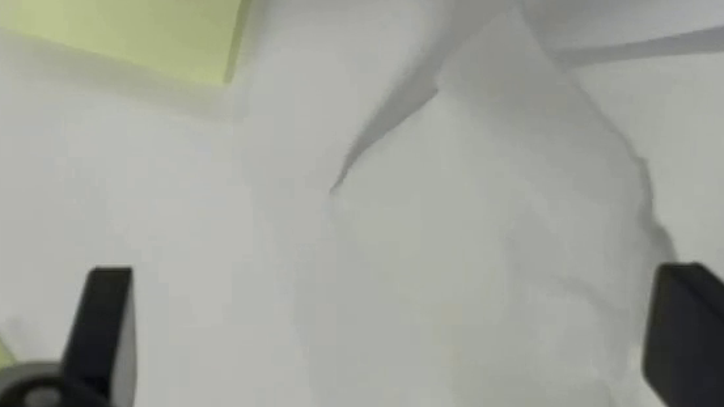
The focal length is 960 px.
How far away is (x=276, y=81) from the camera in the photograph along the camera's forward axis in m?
0.276

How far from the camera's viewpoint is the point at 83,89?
0.289 metres

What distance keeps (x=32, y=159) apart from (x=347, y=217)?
105 mm

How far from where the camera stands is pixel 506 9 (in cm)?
25.9

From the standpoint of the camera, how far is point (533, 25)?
258 mm

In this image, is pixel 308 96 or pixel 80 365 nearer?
pixel 80 365

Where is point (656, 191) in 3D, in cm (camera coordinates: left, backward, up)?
(-7.4, -26.0, 0.3)

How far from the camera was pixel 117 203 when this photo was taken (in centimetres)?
29.5

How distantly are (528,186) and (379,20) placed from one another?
0.060m

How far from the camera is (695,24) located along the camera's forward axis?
250 mm

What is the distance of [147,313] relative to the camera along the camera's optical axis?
30.0 cm

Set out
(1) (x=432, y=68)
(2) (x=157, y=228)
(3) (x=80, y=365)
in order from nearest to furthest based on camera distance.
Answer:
(3) (x=80, y=365), (1) (x=432, y=68), (2) (x=157, y=228)

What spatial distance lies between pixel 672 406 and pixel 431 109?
0.124 meters

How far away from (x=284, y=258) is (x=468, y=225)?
0.179 ft

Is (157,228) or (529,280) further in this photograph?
(157,228)

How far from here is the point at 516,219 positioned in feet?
0.884

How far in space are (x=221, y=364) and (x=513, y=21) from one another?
13.4 cm

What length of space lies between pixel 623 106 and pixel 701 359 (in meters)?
0.115

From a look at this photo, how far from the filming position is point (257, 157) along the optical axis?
0.282m

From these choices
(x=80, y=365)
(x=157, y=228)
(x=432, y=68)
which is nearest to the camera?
(x=80, y=365)

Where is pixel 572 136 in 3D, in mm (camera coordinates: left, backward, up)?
(-54, -262, 18)

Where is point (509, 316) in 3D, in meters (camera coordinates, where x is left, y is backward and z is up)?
(-0.040, -0.275, -0.031)
